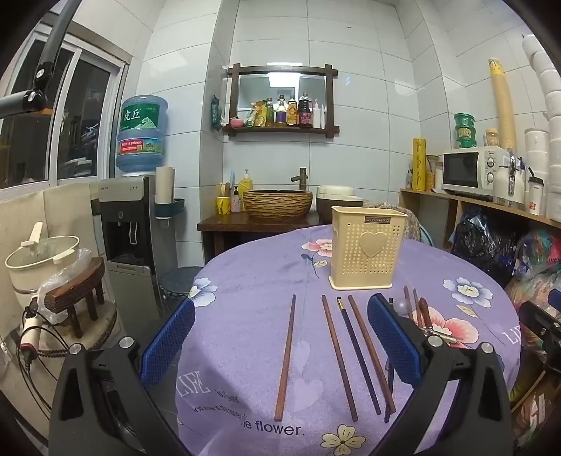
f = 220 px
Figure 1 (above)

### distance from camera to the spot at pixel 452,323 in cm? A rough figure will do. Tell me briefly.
26cm or so.

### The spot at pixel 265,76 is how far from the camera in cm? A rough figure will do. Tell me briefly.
Close to 123cm.

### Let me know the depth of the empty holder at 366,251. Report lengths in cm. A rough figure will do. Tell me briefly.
I'd estimate 38cm.

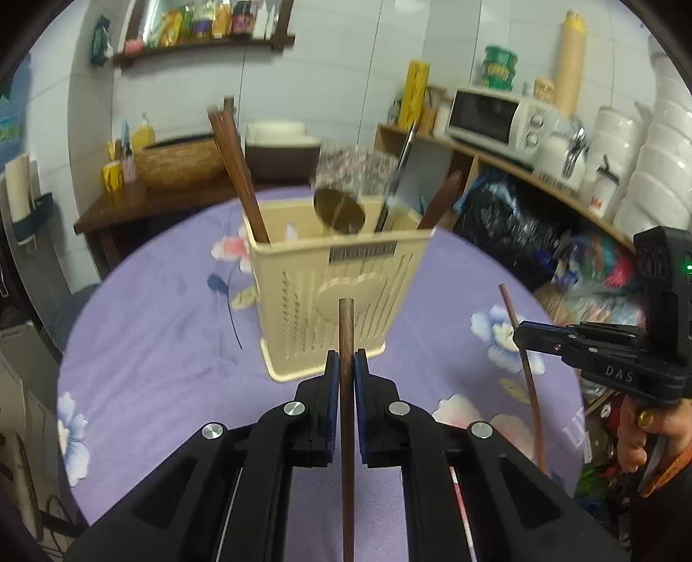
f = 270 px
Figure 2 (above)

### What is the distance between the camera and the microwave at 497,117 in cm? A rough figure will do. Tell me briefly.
Maybe 69cm.

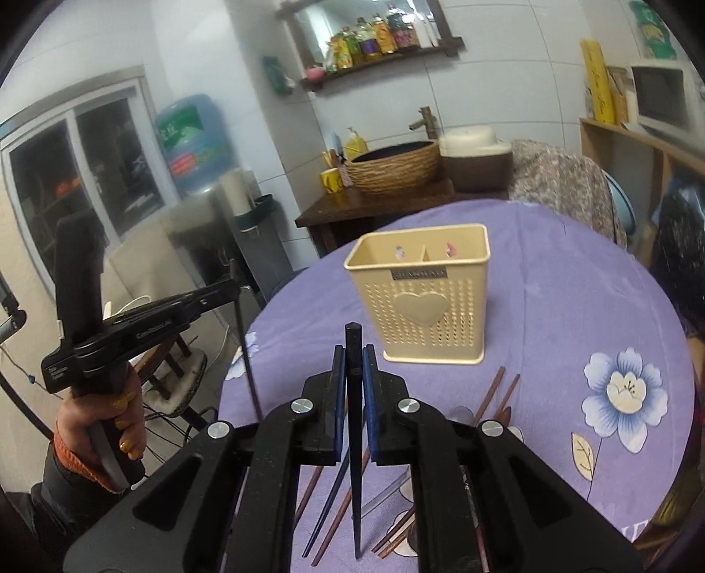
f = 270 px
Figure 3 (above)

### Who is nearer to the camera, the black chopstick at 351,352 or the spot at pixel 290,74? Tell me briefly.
That would be the black chopstick at 351,352.

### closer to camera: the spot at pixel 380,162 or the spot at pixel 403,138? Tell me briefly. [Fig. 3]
The spot at pixel 380,162, it seems.

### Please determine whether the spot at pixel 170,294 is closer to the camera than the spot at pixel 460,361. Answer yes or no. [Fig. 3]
No.

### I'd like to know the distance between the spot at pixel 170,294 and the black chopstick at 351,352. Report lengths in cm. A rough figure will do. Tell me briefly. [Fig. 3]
My estimate is 119cm.

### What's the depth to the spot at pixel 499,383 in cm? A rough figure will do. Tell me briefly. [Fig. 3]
27cm from the camera.

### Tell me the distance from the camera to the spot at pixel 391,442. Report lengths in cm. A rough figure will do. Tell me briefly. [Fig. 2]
About 7cm from the camera.

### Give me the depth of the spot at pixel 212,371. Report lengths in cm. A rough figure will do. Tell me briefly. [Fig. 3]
About 114cm from the camera.

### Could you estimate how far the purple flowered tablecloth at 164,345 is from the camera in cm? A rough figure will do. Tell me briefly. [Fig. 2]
The purple flowered tablecloth at 164,345 sits about 25cm away.

